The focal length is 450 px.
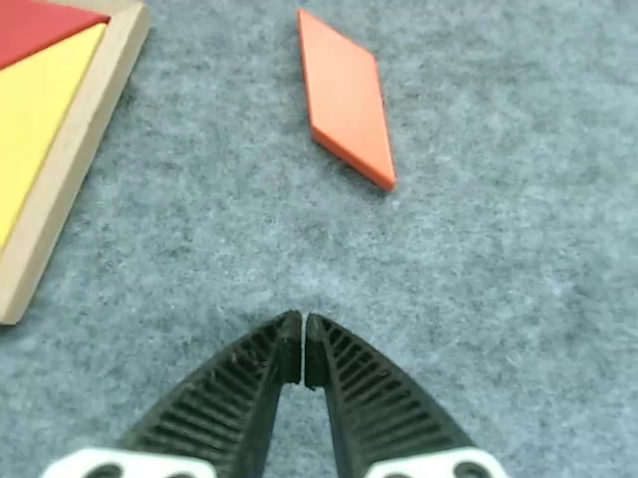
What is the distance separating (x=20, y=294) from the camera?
0.141 m

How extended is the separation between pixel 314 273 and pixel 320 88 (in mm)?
64

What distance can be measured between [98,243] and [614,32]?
0.667 feet

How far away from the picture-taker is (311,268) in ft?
0.485

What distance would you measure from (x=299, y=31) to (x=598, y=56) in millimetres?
111

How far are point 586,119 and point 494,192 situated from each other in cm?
4.4

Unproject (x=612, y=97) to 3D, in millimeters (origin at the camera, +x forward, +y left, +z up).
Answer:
(162, -102, 51)

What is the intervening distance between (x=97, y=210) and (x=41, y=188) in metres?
0.018

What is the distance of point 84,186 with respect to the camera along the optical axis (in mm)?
158

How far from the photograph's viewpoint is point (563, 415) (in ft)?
0.443

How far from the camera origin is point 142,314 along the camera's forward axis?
0.146 meters

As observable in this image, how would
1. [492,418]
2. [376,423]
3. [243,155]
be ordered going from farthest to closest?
[243,155] > [492,418] > [376,423]

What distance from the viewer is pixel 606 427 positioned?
134 millimetres

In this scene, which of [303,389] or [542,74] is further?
[542,74]

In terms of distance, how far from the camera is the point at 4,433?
138 millimetres

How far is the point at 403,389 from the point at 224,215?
0.088 m

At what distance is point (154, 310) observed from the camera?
0.146m

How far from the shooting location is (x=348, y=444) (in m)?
0.081

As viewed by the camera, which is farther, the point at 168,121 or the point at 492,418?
the point at 168,121

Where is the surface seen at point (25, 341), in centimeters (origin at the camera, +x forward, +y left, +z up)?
(14.4, 9.8, -3.3)

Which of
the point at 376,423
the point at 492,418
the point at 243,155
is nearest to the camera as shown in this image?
the point at 376,423

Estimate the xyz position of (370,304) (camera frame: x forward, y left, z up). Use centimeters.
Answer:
(14.4, -1.3, -2.1)
